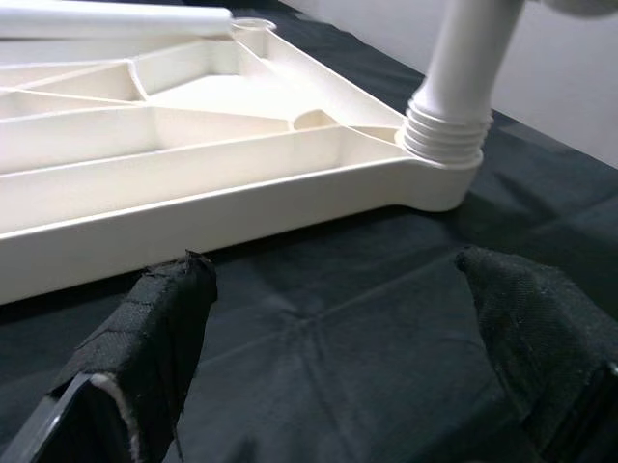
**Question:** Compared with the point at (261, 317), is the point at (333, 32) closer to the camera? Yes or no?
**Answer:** no

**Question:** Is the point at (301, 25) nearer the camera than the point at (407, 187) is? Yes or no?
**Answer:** no

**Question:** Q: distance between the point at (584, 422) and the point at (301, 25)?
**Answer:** It's about 81.9 cm.

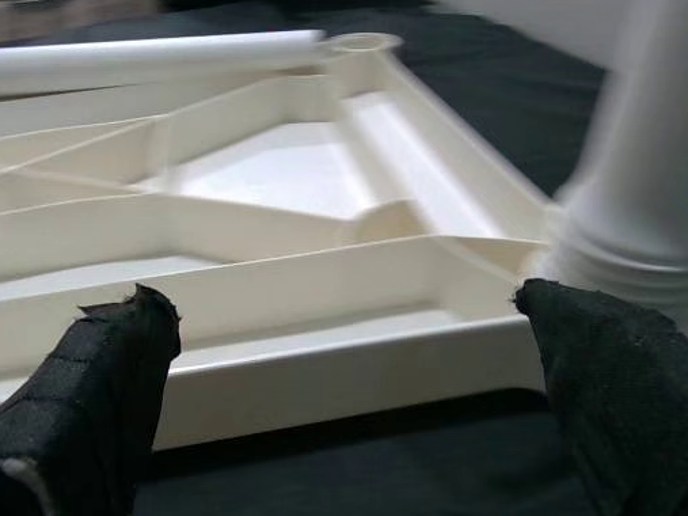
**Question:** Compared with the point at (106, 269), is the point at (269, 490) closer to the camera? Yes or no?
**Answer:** yes

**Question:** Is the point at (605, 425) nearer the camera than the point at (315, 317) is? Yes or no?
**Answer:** yes

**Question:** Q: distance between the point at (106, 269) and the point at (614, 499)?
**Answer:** It's about 22.7 cm.

